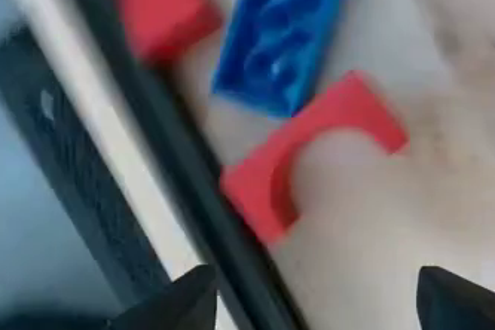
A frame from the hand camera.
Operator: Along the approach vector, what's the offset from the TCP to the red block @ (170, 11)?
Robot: Around 9.2 cm forward.
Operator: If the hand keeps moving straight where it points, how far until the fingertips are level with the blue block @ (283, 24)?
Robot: Close to 8.4 cm.
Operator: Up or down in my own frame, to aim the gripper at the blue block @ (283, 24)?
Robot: You'd move up.
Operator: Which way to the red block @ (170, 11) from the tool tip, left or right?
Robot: Hmm, left.
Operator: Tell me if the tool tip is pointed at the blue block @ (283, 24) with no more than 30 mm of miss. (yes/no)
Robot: no
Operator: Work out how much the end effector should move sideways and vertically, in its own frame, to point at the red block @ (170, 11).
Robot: Shift 4.8 cm left and 6.0 cm up.
